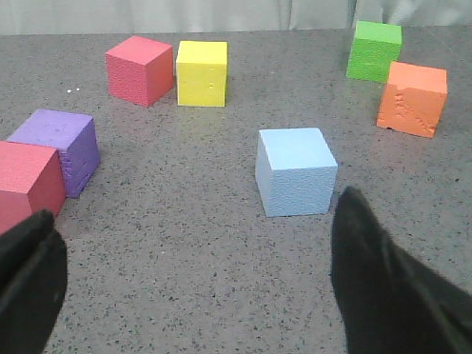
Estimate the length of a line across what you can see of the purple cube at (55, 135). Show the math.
Physical size ≈ 8.3 cm
Edge pixels: (32, 113), (94, 171)
Size in the image = √((94 − 32)² + (171 − 113)²) = 85 px
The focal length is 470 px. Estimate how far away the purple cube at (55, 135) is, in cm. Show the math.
Distance from the camera = focal length × physical size / size in the image = 470 × 8.3 / 85 = 45.9 cm
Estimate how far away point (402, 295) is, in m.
0.08
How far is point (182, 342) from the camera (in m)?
0.34
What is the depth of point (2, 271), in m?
0.08
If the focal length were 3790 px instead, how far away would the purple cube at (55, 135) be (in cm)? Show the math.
Distance from the camera = focal length × physical size / size in the image = 3790 × 8.3 / 85 = 370.1 cm
